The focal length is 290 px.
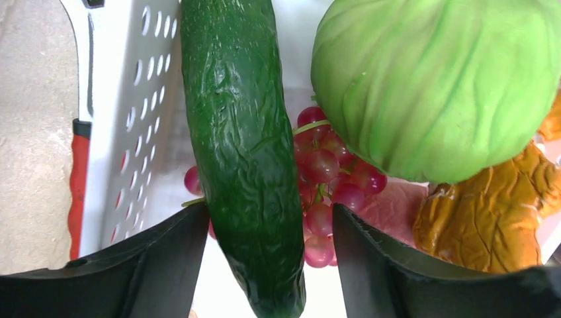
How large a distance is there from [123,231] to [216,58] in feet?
0.261

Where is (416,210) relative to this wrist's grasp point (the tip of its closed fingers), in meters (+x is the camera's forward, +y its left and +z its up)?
(0.010, -0.081, -0.003)

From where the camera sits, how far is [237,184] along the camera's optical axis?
106mm

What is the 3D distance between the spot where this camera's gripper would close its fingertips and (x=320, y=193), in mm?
29

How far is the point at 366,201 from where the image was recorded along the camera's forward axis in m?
0.165

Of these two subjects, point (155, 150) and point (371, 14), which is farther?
point (155, 150)

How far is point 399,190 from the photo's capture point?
0.551ft

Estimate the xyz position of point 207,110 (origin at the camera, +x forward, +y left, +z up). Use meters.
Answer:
(0.101, 0.027, 0.017)

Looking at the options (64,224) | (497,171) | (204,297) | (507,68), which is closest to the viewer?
(507,68)

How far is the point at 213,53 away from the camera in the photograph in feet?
0.328

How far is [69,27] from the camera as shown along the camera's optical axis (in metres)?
0.133

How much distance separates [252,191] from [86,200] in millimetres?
52

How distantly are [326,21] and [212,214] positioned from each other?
9.1 cm

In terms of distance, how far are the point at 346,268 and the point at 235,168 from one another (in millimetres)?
59

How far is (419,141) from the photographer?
97 mm

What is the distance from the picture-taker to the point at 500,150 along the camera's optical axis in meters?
0.097

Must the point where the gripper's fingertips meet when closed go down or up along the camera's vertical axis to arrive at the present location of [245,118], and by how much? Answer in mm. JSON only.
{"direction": "up", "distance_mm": 39}

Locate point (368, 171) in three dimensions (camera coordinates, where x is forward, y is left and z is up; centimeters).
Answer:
(15.9, -4.7, -0.7)

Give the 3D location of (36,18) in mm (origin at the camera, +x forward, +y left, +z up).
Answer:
(130, 113, 65)

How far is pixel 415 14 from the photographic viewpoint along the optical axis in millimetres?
92

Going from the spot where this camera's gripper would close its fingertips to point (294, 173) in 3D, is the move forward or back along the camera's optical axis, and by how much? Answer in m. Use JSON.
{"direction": "back", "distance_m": 0.032}

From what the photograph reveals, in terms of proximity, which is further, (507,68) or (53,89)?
(53,89)

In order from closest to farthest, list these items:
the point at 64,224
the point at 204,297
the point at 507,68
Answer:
1. the point at 507,68
2. the point at 64,224
3. the point at 204,297

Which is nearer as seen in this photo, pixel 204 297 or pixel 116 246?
pixel 116 246

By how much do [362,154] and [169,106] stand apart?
0.337 feet

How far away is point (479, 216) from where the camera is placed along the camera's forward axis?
0.114 metres

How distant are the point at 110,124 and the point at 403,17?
95 millimetres
